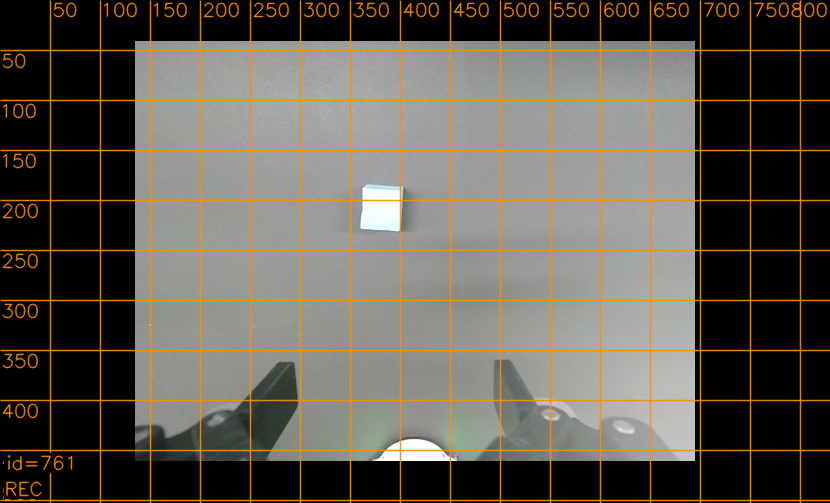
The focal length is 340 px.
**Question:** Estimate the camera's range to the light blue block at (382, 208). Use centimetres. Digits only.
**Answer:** 50.2

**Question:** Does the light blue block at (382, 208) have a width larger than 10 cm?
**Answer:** no

